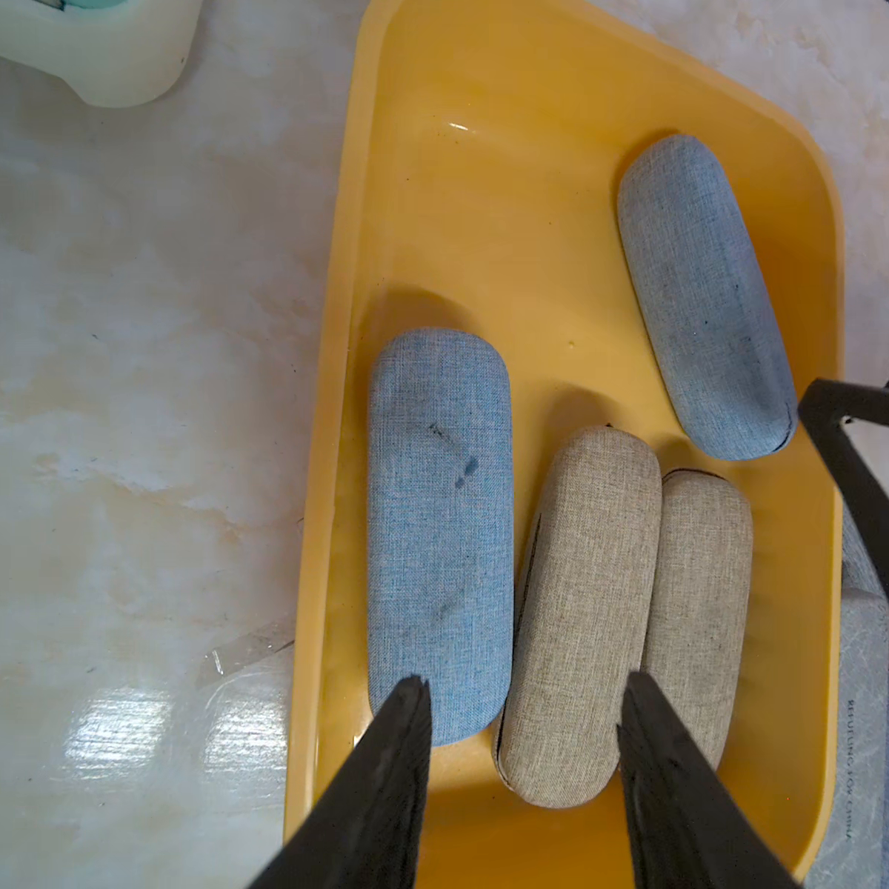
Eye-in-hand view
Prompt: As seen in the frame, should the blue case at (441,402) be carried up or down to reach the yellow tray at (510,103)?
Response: up

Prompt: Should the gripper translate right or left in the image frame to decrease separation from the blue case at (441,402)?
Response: left

